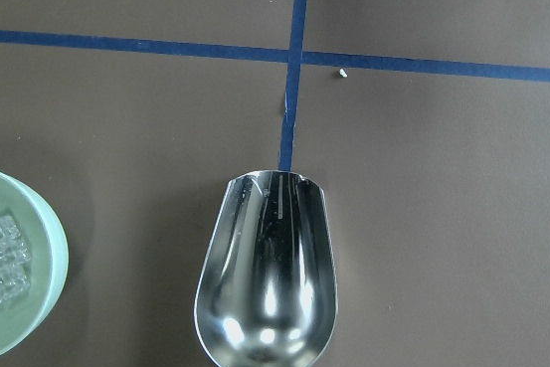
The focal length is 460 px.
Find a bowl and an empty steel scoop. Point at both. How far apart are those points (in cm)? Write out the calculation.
Bowl: at (31, 290), depth ≈ 35.4 cm
Empty steel scoop: at (268, 276), depth ≈ 32.3 cm
Gap in the image plane ≈ 18.5 cm
Depth gap = 35.4 - 32.3 = 3.1 cm
Straight-line distance = √(gap in the image plane² + depth gap²) = √(18.5² + 3.1²) = 18.8 cm
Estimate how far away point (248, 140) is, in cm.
35.7
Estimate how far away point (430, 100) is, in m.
0.351
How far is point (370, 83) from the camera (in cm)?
35.3
